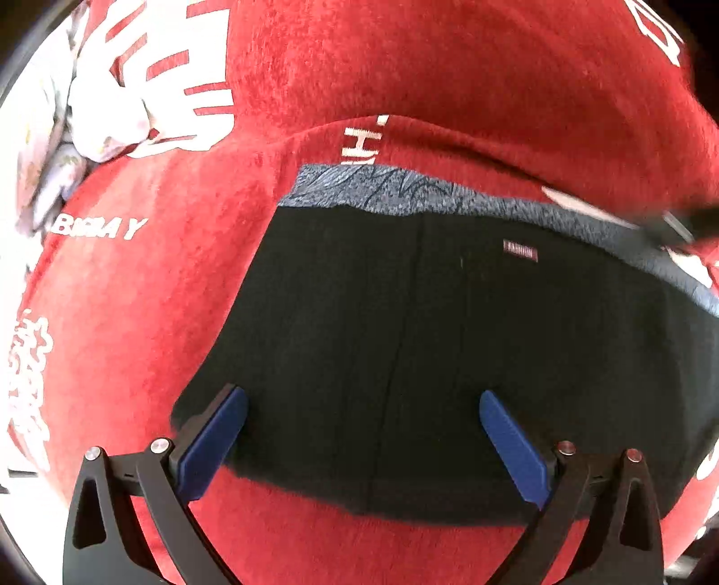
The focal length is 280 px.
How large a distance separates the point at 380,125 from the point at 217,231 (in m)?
0.166

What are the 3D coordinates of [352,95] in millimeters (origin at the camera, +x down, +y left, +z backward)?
(-187, 8, -194)

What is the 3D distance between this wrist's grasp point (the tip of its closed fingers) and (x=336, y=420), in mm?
25

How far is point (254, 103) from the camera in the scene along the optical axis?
22.3cm

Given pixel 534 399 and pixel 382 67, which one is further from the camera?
pixel 382 67

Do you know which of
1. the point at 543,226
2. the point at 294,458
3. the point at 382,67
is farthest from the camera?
the point at 382,67

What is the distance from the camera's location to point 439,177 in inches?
7.82

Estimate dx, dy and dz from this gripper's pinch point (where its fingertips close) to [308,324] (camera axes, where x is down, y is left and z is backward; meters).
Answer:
(-0.026, 0.025, 0.000)

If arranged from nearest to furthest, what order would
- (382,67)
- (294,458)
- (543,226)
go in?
(294,458)
(543,226)
(382,67)

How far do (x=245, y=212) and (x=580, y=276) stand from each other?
10.03 inches

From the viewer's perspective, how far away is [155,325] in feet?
0.548

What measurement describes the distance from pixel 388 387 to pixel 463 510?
0.070 meters

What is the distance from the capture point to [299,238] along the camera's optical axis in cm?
15.3

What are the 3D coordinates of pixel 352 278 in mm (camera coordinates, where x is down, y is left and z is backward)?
(-13, 5, -136)

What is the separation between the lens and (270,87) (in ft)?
0.672

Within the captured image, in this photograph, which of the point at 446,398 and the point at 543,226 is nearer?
the point at 446,398

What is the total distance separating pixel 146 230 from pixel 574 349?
33.6cm

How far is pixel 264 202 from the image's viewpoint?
0.223m

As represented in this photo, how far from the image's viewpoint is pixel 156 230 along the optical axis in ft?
0.632

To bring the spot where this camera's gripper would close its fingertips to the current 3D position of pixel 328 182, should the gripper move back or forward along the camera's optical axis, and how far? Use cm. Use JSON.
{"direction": "forward", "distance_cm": 3.8}

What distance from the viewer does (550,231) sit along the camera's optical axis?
0.134m

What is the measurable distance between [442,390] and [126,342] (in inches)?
8.78

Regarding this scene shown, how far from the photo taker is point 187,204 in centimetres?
20.6

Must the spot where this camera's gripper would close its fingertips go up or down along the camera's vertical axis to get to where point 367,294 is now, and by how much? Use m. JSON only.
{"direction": "up", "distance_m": 0.040}

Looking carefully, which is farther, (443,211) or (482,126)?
(482,126)

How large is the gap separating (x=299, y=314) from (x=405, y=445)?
0.259ft

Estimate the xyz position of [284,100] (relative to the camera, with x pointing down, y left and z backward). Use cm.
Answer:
(-20.9, 7.9, -21.8)
